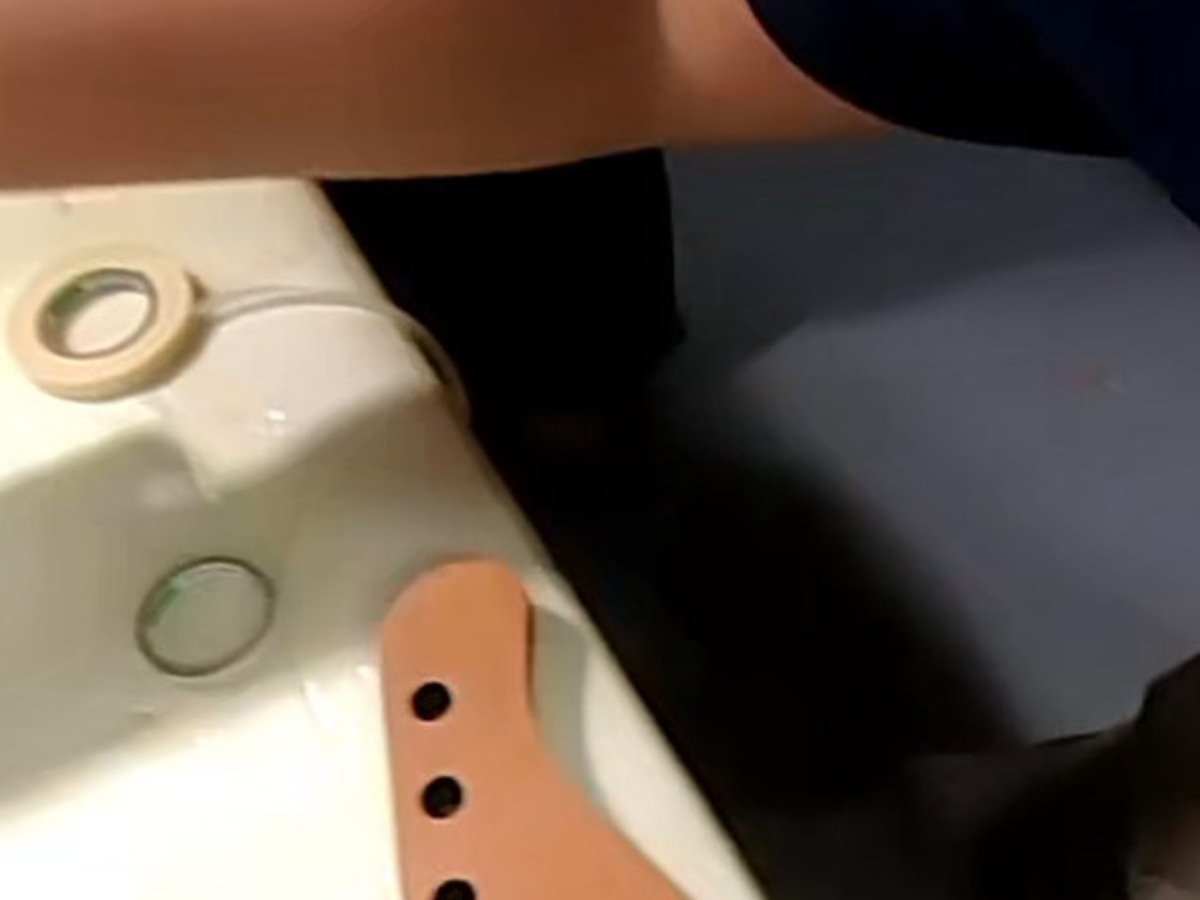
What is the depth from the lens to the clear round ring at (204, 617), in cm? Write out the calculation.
Edge pixels: (136, 618), (273, 617)
Actual size across the line of sight ≈ 3.4 cm
Size in the image = √((273 - 136)² + (618 - 617)²) = 137 px
Focal length ≈ 1510 px
Depth = focal length · actual size / size in the image = 1510 · 3.4 / 137 = 37.5 cm
